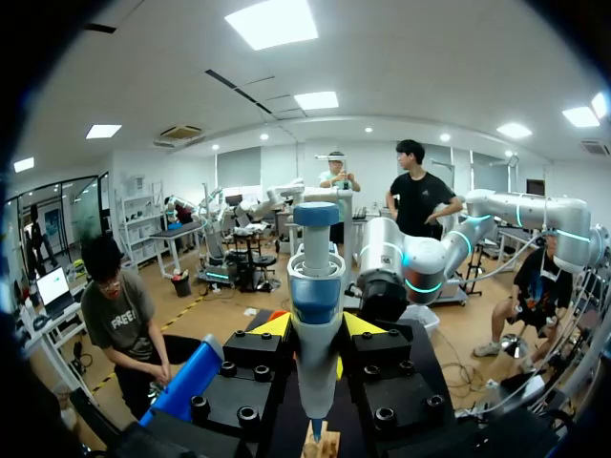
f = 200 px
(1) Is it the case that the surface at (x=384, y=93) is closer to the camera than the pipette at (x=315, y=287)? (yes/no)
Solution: No
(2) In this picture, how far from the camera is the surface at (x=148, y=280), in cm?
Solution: 259.2 cm
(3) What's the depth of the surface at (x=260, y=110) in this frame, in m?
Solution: 2.751 m
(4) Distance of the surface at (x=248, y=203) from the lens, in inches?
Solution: 68.8 in
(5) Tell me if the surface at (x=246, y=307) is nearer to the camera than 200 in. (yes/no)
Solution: Yes
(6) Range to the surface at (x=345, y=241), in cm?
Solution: 250.3 cm
